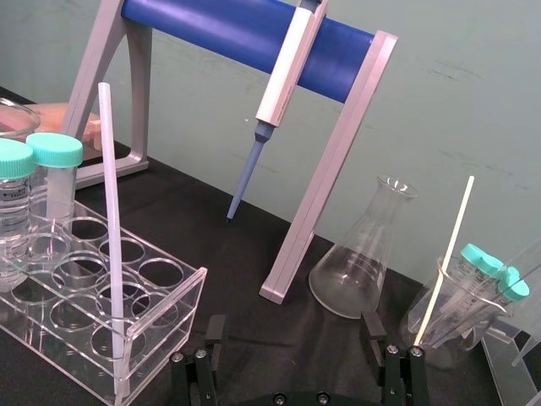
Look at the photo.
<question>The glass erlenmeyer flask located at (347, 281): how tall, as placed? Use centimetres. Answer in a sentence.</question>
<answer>The glass erlenmeyer flask located at (347, 281) rises 14.6 centimetres from the work surface.</answer>
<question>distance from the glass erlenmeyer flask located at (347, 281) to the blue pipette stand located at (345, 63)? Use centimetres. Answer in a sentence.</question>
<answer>Between the glass erlenmeyer flask located at (347, 281) and the blue pipette stand located at (345, 63), the distance is 21.3 centimetres.</answer>
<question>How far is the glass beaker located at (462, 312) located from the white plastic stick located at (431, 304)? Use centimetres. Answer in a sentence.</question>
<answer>The segment joining the glass beaker located at (462, 312) and the white plastic stick located at (431, 304) has a length of 2.7 centimetres.</answer>
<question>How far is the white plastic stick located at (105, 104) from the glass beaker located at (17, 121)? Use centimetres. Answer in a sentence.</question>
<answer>distance from the white plastic stick located at (105, 104) to the glass beaker located at (17, 121) is roughly 13.3 centimetres</answer>
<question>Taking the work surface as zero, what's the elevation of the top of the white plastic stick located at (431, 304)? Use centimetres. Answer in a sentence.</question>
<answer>Measured up from the work surface, the highest point of the white plastic stick located at (431, 304) is at 16.7 centimetres.</answer>
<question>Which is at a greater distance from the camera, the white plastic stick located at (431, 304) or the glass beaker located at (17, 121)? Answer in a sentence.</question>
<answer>Of the white plastic stick located at (431, 304) and the glass beaker located at (17, 121), the more remote from the camera is the white plastic stick.</answer>
